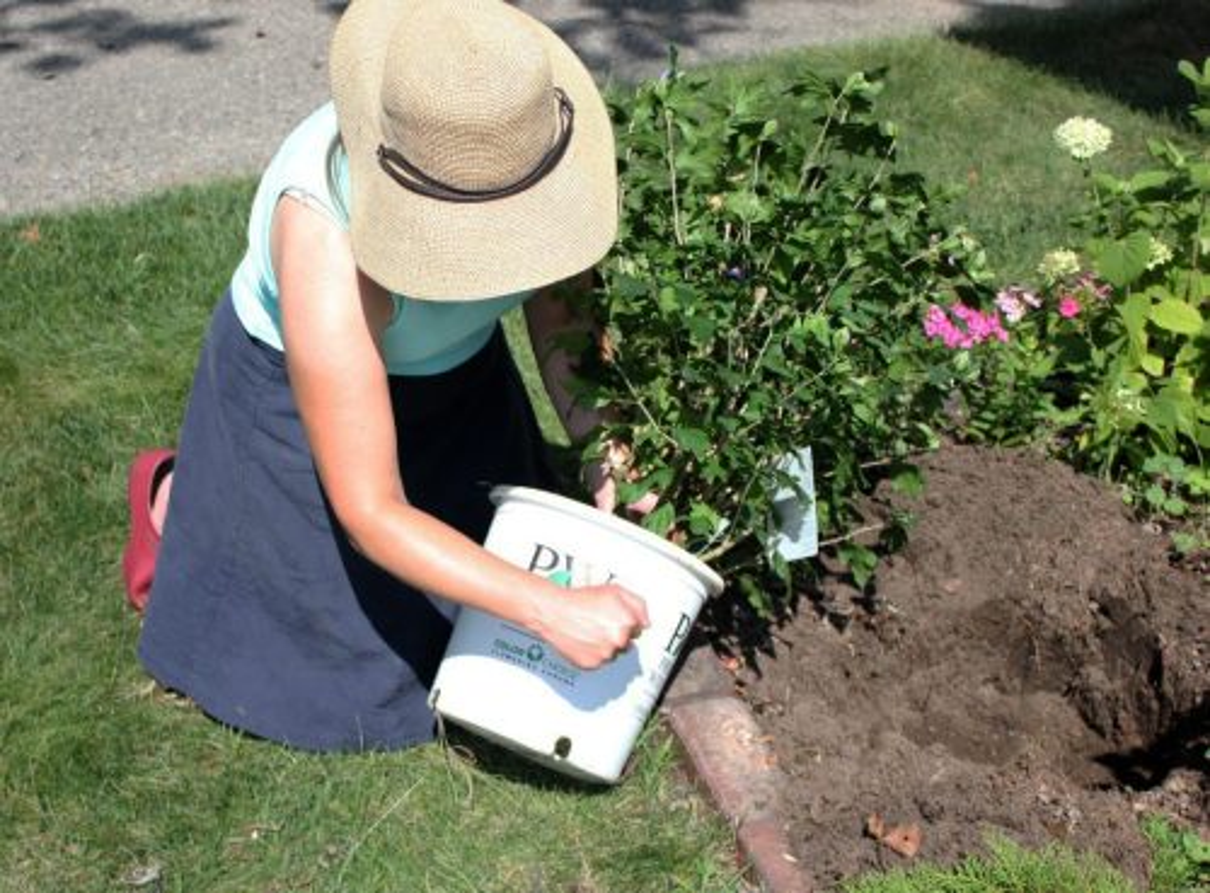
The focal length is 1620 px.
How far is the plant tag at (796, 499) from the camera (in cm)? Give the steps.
Endpoints: (797, 450), (800, 560)
Actual span ≈ 18.2 cm
Span in pixels = √((800 - 797)² + (560 - 450)²) = 110 px
Depth = focal length × actual span / span in pixels = 1620 × 18.2 / 110 = 268.0 cm
